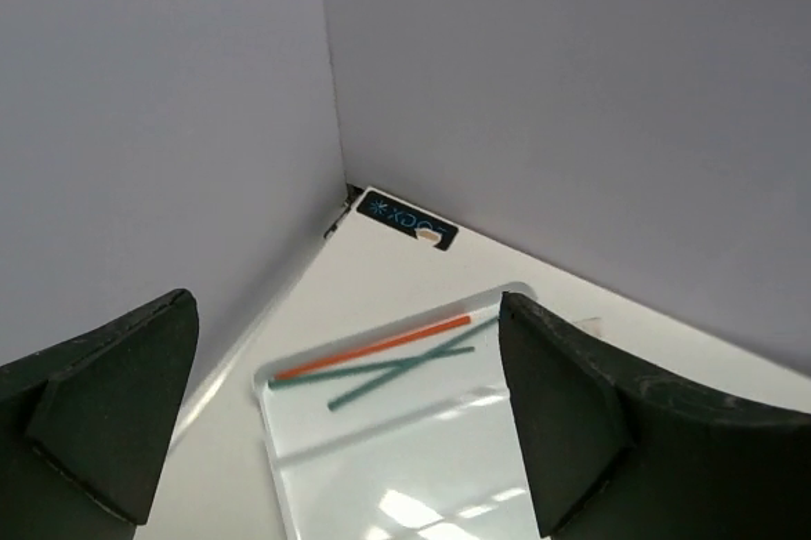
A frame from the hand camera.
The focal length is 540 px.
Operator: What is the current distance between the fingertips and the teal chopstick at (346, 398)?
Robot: Around 34.4cm, I'd say.
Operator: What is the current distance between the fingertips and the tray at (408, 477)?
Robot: Around 33.5cm, I'd say.
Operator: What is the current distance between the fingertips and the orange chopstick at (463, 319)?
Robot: Around 37.5cm, I'd say.
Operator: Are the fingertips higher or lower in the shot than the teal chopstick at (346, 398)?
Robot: In the shot, the fingertips appear higher than the teal chopstick at (346, 398).
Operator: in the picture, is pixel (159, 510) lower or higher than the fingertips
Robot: Pixel (159, 510) is lower in the picture.
